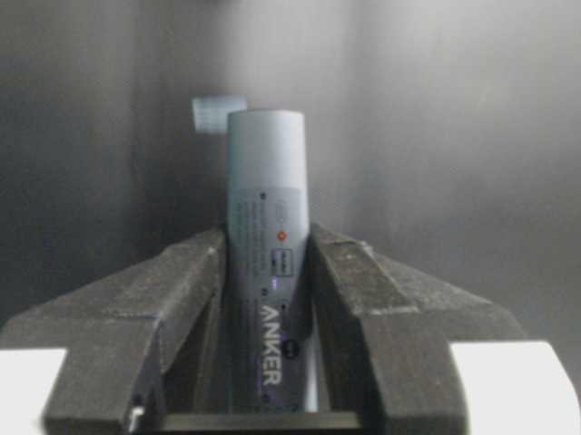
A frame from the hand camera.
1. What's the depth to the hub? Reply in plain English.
Looks like 0.153 m.
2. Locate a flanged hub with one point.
I can't tell, because I don't see any flanged hub.
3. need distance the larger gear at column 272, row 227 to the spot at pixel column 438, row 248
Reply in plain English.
I don't see the larger gear anywhere in the frame.
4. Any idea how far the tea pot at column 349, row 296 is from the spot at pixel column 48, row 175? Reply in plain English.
The camera can't see the tea pot from here.
